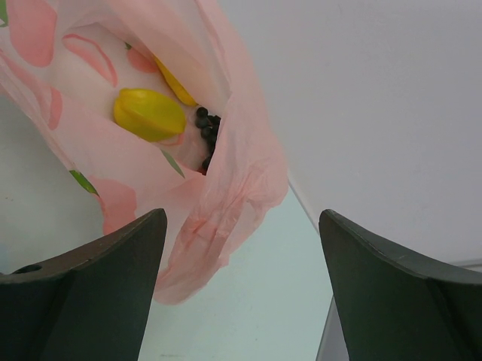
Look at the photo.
Horizontally, the pink bag at (68, 63) falls on this side of the gripper in the photo: left
The position of the pink bag at (68, 63), relative to the glossy yellow fruit at (144, 112) in the camera's left/right, up/down and forward/back directions, is 8.6 cm left, 5.5 cm up and 0.5 cm back.
